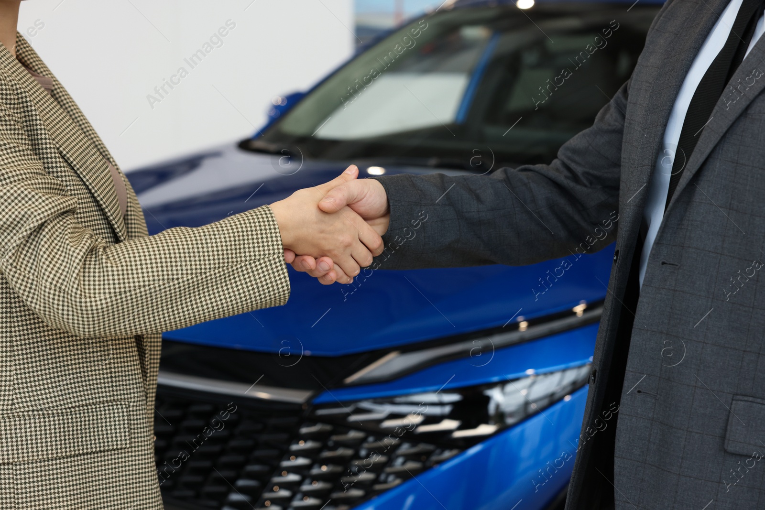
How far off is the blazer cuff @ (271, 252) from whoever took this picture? 1216 mm
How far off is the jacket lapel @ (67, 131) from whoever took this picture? 1228 mm
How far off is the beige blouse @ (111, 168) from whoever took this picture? 1305 mm
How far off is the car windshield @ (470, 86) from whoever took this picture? 2393 mm
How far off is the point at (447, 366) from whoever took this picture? 1530 mm
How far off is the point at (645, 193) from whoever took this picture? 1303 mm
